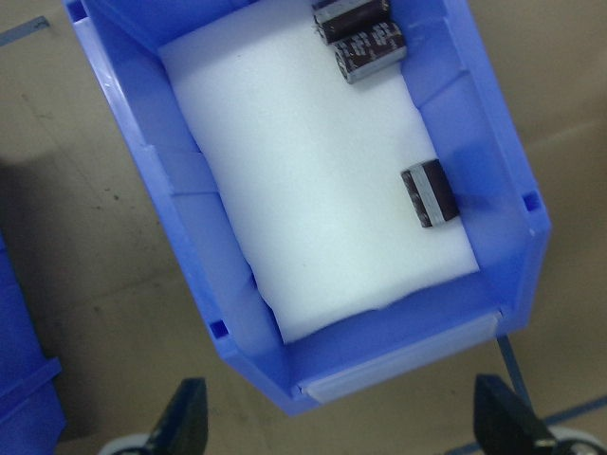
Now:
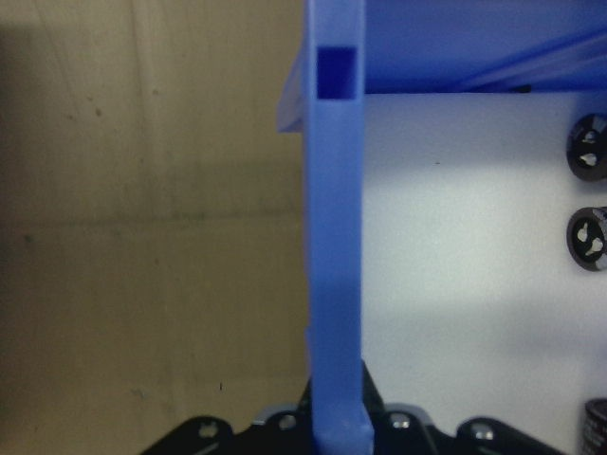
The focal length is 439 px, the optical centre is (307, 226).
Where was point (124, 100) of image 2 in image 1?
[132, 182]
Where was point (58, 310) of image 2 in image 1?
[133, 358]
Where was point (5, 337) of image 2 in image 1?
[102, 390]
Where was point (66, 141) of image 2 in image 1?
[101, 227]
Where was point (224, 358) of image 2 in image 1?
hidden
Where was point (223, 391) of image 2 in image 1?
hidden
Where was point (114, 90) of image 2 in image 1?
[122, 177]
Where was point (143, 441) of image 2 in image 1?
[230, 447]
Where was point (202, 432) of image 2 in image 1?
on the gripper
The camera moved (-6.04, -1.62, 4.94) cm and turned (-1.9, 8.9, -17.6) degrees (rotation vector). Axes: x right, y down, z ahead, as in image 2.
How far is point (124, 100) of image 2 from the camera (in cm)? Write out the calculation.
In image 1: (132, 182)
Lens distortion: small
With the camera's turn undone = (132, 182) rotated by (1.9, -8.9, 17.6) degrees = (73, 97)
Disparity in x = 73 - 124 = -51 px
Pixels from centre = 73 - 307 = -234 px
Depth = (focal length · move right - pixels from centre · move ahead) / disparity = (439 · (-6.04) - (-234) · 4.94) / (-51) = (-2651.56 - (-1155.96)) / (-51) = -1495.6 / (-51) = 29.3 cm
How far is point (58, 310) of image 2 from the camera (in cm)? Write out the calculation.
In image 1: (133, 358)
Lens distortion: small
With the camera's turn undone = (133, 358) rotated by (1.9, -8.9, 17.6) degrees = (18, 279)
Disparity in x = 18 - 58 = -40 px
Pixels from centre = 18 - 307 = -289 px
Depth = (focal length · move right - pixels from centre · move ahead) / disparity = (439 · (-6.04) - (-289) · 4.94) / (-40) = (-2651.56 - (-1427.66)) / (-40) = -1223.9 / (-40) = 30.6 cm
